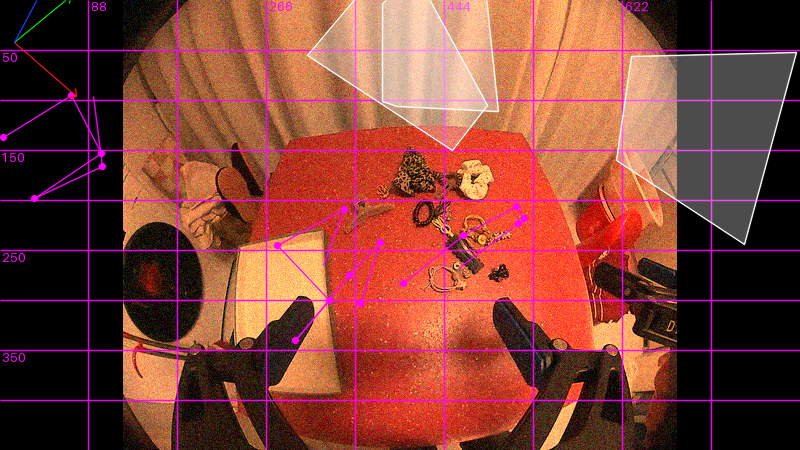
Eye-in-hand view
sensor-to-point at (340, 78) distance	50 cm.
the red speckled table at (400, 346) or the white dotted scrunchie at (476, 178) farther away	The white dotted scrunchie.
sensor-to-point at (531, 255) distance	38 cm.
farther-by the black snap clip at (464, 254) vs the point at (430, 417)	13 cm.
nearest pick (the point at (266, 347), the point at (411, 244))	The point at (266, 347).
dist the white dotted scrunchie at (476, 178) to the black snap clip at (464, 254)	18 cm.
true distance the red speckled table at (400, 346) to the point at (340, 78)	71 cm.
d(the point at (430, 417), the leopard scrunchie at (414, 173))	46 cm.
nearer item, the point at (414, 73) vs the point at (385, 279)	The point at (385, 279).
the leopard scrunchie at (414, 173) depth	43 cm.
